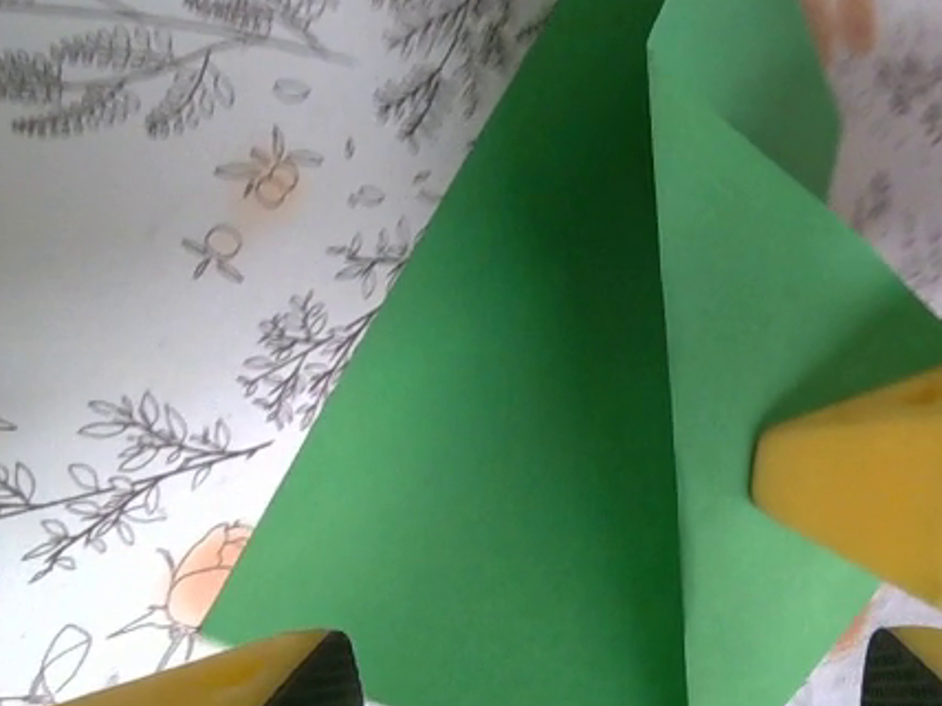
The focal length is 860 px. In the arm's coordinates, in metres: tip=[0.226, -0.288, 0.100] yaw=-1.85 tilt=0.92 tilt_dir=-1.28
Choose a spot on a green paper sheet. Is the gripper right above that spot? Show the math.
Green paper sheet: pixel (513, 506)
Going straight down, the gripper lands at: (257, 551)
Offset right in the picture ≈ 0.048 m
Offset up in the picture ≈ 0.002 m
Picture right, in the arm's axes = (cos(yaw), sin(yaw)) = (cos(-1.85), sin(-1.85)) = (-0.276, -0.961)
Picture up, in the arm's axes = (-sin(yaw), cos(yaw)) = (0.961, -0.276)
Move = offset right × picture right + offset up × picture up = 0.048 × (-0.276, -0.961) + 0.002 × (0.961, -0.276) = (-0.011, -0.047) m
New position = tip + move = (0.226, -0.288) + (-0.011, -0.047) = (0.215, -0.335) m
Distance to move = √((-0.011)² + (-0.047)²) = 0.048 m
Lined up (within 0.02 m)? 0.048 ≥ 0.02, so no
